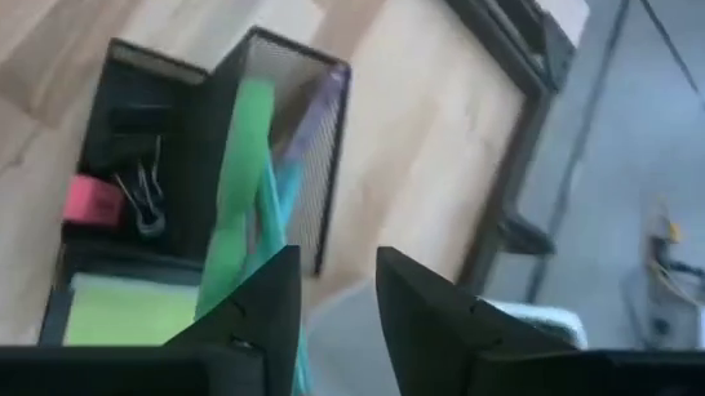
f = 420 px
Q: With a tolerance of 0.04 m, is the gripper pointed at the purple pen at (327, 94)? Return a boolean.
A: true
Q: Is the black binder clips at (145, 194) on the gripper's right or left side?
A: left
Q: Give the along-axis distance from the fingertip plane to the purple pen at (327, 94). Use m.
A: around 0.102 m
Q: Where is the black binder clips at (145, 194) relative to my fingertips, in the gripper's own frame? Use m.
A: left 0.099 m, down 0.031 m, forward 0.129 m
